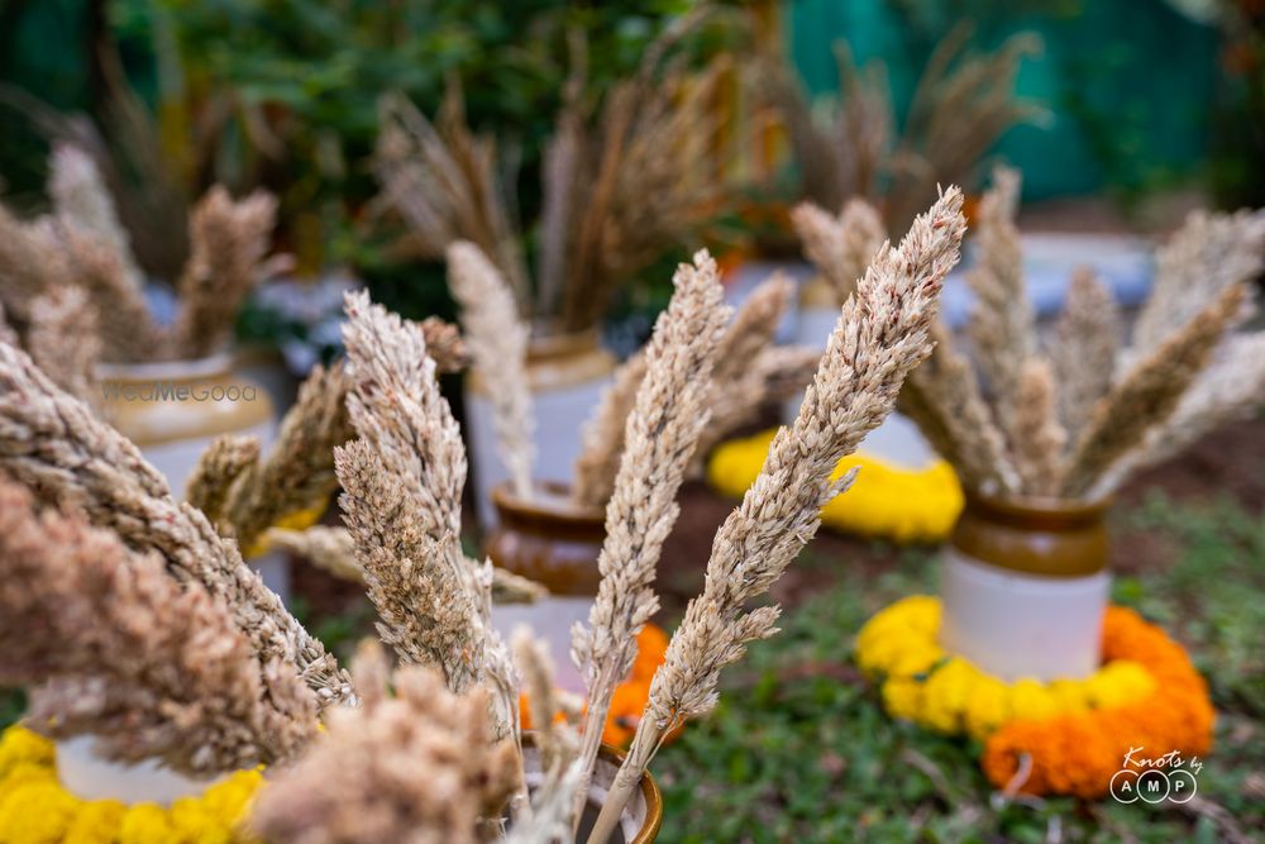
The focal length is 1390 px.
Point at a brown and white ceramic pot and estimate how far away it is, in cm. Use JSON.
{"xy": [550, 563], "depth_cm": 122.3}
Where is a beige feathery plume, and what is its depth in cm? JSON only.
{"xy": [648, 486], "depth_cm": 81.4}
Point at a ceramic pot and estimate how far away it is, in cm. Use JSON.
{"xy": [191, 420], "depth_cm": 133.1}
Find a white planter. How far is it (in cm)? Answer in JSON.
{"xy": [554, 413], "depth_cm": 163.3}
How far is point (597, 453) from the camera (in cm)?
119.3
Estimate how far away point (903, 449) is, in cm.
202.4
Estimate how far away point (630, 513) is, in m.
0.82
